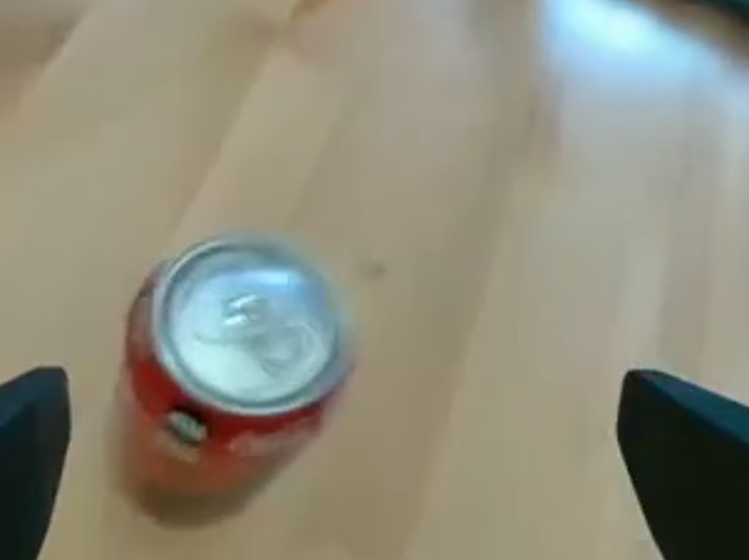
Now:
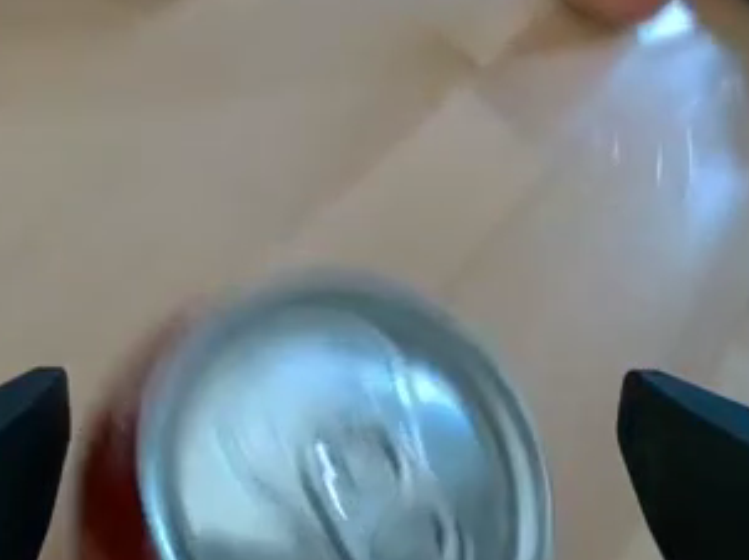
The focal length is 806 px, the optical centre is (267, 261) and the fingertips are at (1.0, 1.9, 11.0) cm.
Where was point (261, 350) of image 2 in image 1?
[192, 285]
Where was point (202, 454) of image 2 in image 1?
[177, 336]
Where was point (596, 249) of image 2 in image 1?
[405, 134]
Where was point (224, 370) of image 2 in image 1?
[178, 302]
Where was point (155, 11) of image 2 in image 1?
[35, 73]
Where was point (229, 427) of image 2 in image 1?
[189, 323]
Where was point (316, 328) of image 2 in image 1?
[216, 264]
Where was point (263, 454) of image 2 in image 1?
[205, 328]
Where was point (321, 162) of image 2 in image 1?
[190, 142]
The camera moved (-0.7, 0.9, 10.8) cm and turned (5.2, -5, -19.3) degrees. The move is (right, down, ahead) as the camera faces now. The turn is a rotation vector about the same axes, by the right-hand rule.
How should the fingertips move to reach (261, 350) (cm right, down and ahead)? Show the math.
In image 1: (192, 285)
Lens distortion: small, but there's too little parallax to triangulate reliably
Depth ≈ 10.7 cm
Right of the camera = (x - centre x) × depth / focal length = (261 - 267) × 10.7 / 806 = -0.1 cm
Down from the camera = (y - centre y) × depth / focal length = (350 - 261) × 10.7 / 806 = 1.2 cm
Offset = (right, down, depth) - fingertips = (-0.1, 1.2, 10.7) - (1.0, 1.9, 11.0) = (-1.1, -0.7, -0.3) cm
Is that point where the fingertips would close? yes
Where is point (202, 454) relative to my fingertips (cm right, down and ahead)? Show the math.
In image 1: (177, 336)
Lens distortion: small
With the camera's turn undone = (177, 336) rotated by (-5.2, 5, 19.3) degrees = (214, 386)
Shift in y = 386 - 454 = -68 px
Pixels from centre = 386 - 261 = 125 px
Depth = (focal length × move down - pixels from centre × move ahead) / shift = (806 × 0.9 - 125 × 10.8) / (-68) = (725.4 - 1350) / (-68) = -624.6 / (-68) = 9.2 cm
Right of the camera = (x - centre x) × depth / focal length = (202 - 267) × 9.2 / 806 = -0.7 cm
Down from the camera = (y - centre y) × depth / focal length = (454 - 261) × 9.2 / 806 = 2.2 cm
Offset = (right, down, depth) - fingertips = (-0.7, 2.2, 9.2) - (1.0, 1.9, 11.0) = (-1.7, 0.3, -1.8) cm
Is that point where the fingertips would close? yes
